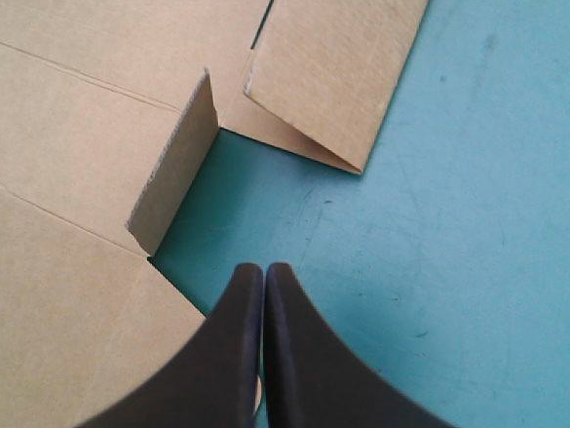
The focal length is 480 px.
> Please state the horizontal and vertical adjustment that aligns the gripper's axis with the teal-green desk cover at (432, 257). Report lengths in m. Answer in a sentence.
The gripper should go 0.100 meters to the right and 0.074 meters down.
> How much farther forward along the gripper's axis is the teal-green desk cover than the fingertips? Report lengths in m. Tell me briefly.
0.144 meters from the fingertips.
